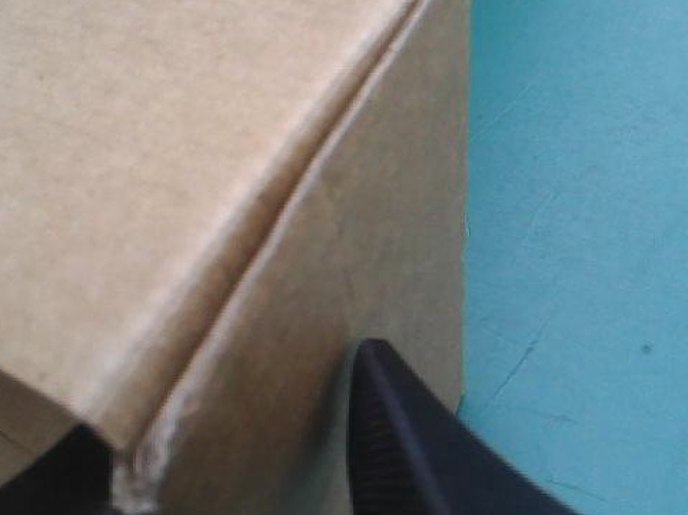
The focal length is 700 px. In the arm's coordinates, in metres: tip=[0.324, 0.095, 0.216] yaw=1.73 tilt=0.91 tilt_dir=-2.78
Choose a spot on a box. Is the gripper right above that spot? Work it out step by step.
Box: pixel (93, 109)
Where the gripper would land: (270, 388)
Error right in the picture: about -0.013 m
Error up in the picture: about 0.025 m
Picture right, in the arm's axes = (cos(yaw), sin(yaw)) = (cos(1.73), sin(1.73)) = (-0.159, 0.987)
Picture up, in the arm's axes = (-sin(yaw), cos(yaw)) = (-0.987, -0.159)
Move = error right * picture right + error up * picture up = -0.013 * (-0.159, 0.987) + 0.025 * (-0.987, -0.159) = (-0.023, -0.017) m
New position = tip + move = (0.324, 0.095) + (-0.023, -0.017) = (0.301, 0.078) m
Length of the move = sqrt((-0.023)^2 + (-0.017)^2) = 0.029 m
Lined up (within 0.02 m)? 0.029 >= 0.02, so no
